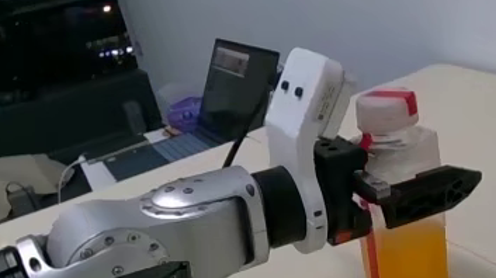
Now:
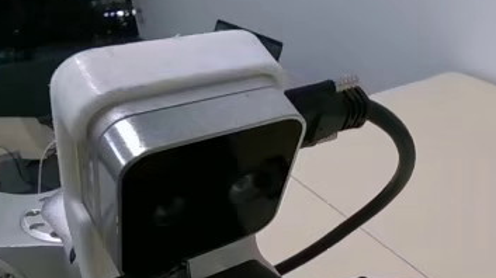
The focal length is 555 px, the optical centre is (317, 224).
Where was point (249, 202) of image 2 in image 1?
moved
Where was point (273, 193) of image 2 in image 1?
moved
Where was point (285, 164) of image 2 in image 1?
moved
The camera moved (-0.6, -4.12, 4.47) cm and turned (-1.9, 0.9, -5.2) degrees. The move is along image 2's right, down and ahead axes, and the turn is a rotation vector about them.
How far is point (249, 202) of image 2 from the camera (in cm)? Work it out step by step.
Match in image 1: it moved, so can't triangulate
Estimated depth ≈ 12.5 cm
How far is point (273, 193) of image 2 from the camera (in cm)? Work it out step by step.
Match in image 1: it moved, so can't triangulate
Estimated depth ≈ 12.9 cm
